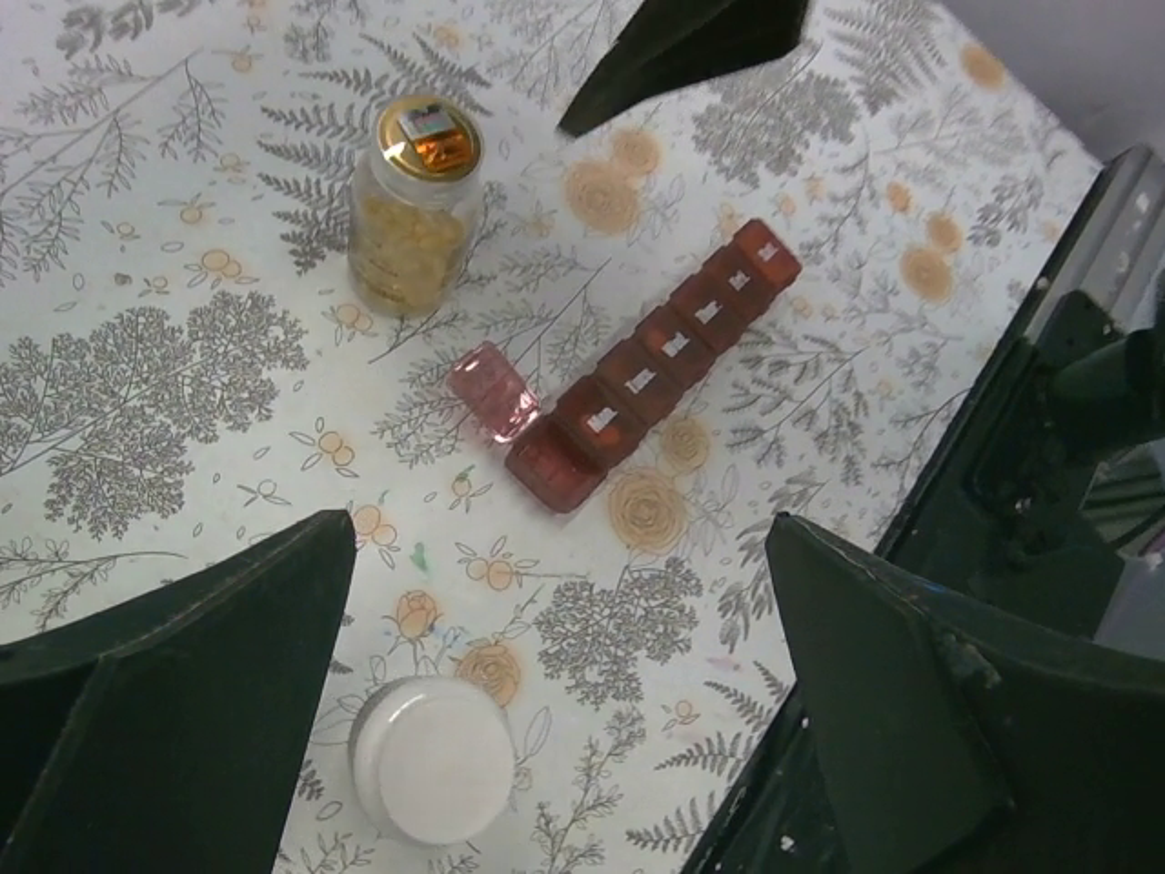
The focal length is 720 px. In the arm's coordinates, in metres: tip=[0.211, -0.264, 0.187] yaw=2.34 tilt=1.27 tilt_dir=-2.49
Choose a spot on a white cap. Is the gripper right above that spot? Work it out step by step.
White cap: at (430, 741)
Where the gripper would land: (432, 623)
Gap right in the picture: about -0.011 m
Gap up in the picture: about -0.043 m
Picture right, in the arm's axes = (cos(yaw), sin(yaw)) = (cos(2.34), sin(2.34)) = (-0.696, 0.718)
Picture up, in the arm's axes = (-sin(yaw), cos(yaw)) = (-0.718, -0.696)
Move = gap right * picture right + gap up * picture up = -0.011 * (-0.696, 0.718) + (-0.043) * (-0.718, -0.696) = (0.039, 0.022) m
Goal = tip + move = (0.211, -0.264) + (0.039, 0.022) = (0.250, -0.242) m
Distance to move = sqrt(0.039^2 + 0.022^2) = 0.045 m
Lined up (within 0.02 m)? 0.045 >= 0.02, so no
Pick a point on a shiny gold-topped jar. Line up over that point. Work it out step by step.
Shiny gold-topped jar: at (414, 181)
Where the gripper would land: (432, 623)
Gap right in the picture: about -0.033 m
Gap up in the picture: about 0.135 m
Picture right, in the arm's axes = (cos(yaw), sin(yaw)) = (cos(2.34), sin(2.34)) = (-0.696, 0.718)
Picture up, in the arm's axes = (-sin(yaw), cos(yaw)) = (-0.718, -0.696)
Move = gap right * picture right + gap up * picture up = -0.033 * (-0.696, 0.718) + 0.135 * (-0.718, -0.696) = (-0.074, -0.118) m
Goal = tip + move = (0.211, -0.264) + (-0.074, -0.118) = (0.137, -0.382) m
Distance to move = sqrt((-0.074)^2 + (-0.118)^2) = 0.139 m
Lined up to begin with (within 0.02 m)? 0.139 >= 0.02, so no
